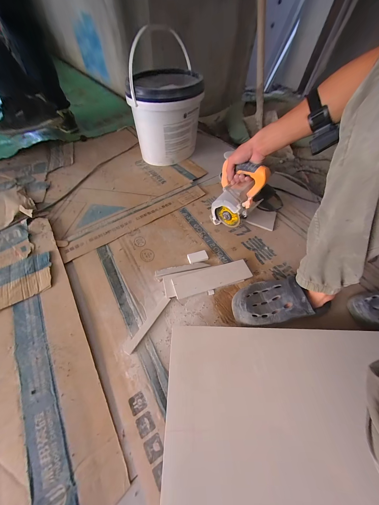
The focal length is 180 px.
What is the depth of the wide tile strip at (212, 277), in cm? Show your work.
Endpoints: (174, 290), (248, 267)
Actual size ~ 22.7 cm
Size in pixels = sqrt((248 - 174)**2 + (290 - 267)**2) = 77 px
Depth = focal length * actual size / size in pixels = 180 * 22.7 / 77 = 53.1 cm
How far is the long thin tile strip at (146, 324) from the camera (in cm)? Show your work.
Endpoints: (168, 297), (125, 353)
Actual size ~ 17.8 cm
Size in pixels = sqrt((168 - 125)**2 + (353 - 297)**2) = 71 px
Depth = focal length * actual size / size in pixels = 180 * 17.8 / 71 = 45.1 cm
